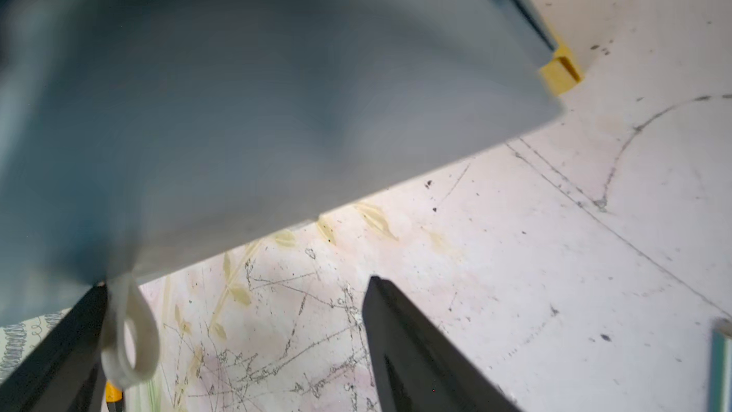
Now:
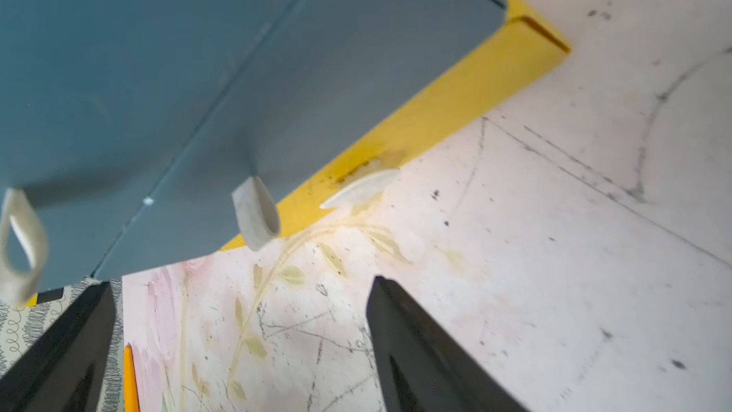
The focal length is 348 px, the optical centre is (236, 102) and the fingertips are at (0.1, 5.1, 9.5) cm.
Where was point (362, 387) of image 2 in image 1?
[338, 337]
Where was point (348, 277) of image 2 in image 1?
[337, 245]
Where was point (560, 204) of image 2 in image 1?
[536, 205]
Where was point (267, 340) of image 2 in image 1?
[253, 291]
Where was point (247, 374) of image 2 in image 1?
[229, 318]
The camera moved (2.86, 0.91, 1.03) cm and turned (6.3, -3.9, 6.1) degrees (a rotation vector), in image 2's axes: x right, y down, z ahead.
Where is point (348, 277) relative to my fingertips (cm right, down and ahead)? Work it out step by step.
Match in image 1: (337, 245)
Lens distortion: small
With the camera's turn undone = (337, 245) rotated by (-6.3, 3.9, -6.1) degrees = (387, 282)
Shift in x = 387 − 348 = 39 px
Pixels from centre = 387 − 236 = 151 px
Depth = (focal length × move right − pixels from centre × move ahead) ÷ shift = (348 × 2.86 − 151 × 1.03) ÷ 39 = (995.28 − 155.53) ÷ 39 = 839.75 ÷ 39 = 21.5 cm
Right of the camera ≈ 6.9 cm
Down from the camera ≈ 10.1 cm
Offset = (right, down, depth) − fingertips = (6.9, 10.1, 21.5) − (0.1, 5.1, 9.5) = (6.8, 5.0, 12.0) cm
Between the fingers? no
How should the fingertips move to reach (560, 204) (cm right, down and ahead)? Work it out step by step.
Match in image 1: (536, 205)
Lens distortion: small
With the camera's turn undone = (536, 205) rotated by (-6.3, 3.9, -6.1) degrees = (605, 219)
Shift in x = 605 − 560 = 45 px
Pixels from centre = 605 − 236 = 369 px
Depth = (focal length × move right − pixels from centre × move ahead) ÷ shift = (348 × 2.86 − 369 × 1.03) ÷ 45 = (995.28 − 380.07) ÷ 45 = 615.21 ÷ 45 = 13.7 cm
Right of the camera ≈ 12.8 cm
Down from the camera ≈ 3.8 cm
Offset = (right, down, depth) − fingertips = (12.8, 3.8, 13.7) − (0.1, 5.1, 9.5) = (12.7, -1.3, 4.2) cm
Between the fingers? no
